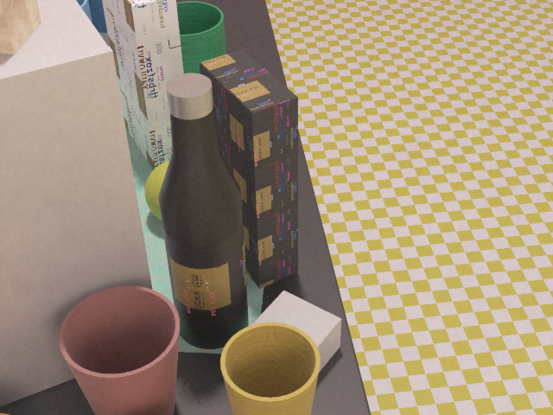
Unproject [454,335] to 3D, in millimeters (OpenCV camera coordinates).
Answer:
(346, 250, 1593)

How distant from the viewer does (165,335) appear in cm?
60.0

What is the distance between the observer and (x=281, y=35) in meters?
2.504

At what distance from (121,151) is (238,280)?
15.0 cm

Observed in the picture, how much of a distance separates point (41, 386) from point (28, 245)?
0.469 feet

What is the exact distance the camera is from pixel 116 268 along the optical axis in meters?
0.595

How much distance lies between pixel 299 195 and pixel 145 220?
152 millimetres

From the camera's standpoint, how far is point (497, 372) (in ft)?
5.002

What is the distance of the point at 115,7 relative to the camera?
770 mm

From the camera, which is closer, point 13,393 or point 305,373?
point 305,373

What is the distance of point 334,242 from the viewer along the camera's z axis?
5.905 ft

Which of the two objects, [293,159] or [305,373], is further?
[293,159]

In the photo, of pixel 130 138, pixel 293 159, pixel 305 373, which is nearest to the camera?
pixel 305 373

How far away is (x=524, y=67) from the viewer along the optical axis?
2.339 m

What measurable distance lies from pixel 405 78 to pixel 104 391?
189.0 cm

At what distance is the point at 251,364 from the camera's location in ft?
1.883

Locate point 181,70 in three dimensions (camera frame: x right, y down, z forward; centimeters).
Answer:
(-9.1, -13.0, 77.7)
